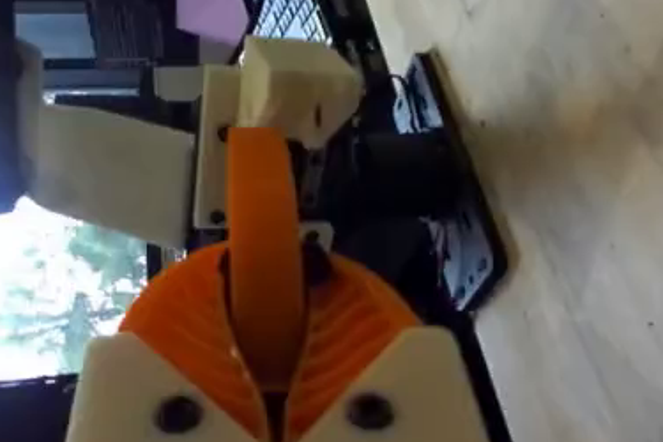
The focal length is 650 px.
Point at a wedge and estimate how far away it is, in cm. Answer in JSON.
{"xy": [297, 85], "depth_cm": 25.0}
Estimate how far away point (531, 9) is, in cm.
37.1
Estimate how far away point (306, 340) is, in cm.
16.9
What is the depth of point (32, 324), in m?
2.730
